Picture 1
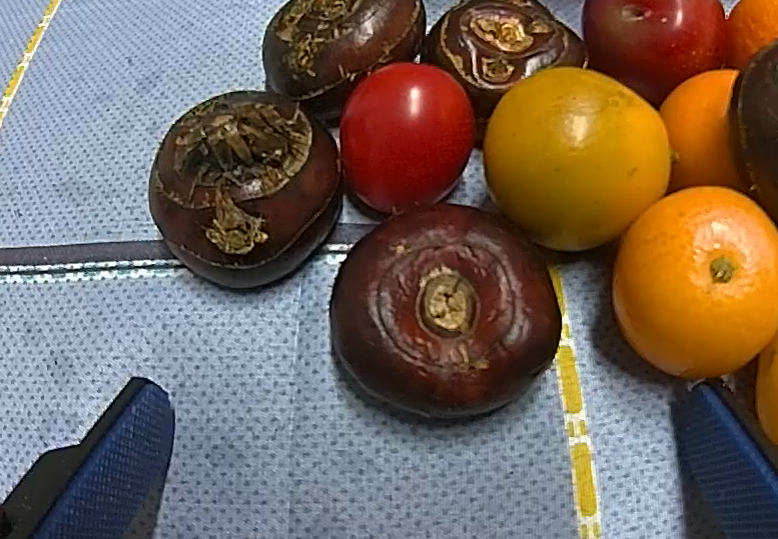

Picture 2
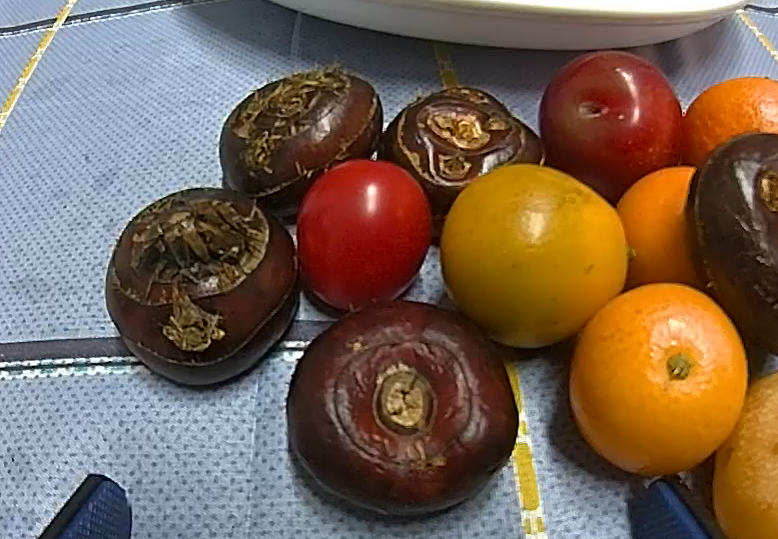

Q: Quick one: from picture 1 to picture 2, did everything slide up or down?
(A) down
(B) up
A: (A) down
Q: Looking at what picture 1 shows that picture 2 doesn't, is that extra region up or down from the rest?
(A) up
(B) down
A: (B) down
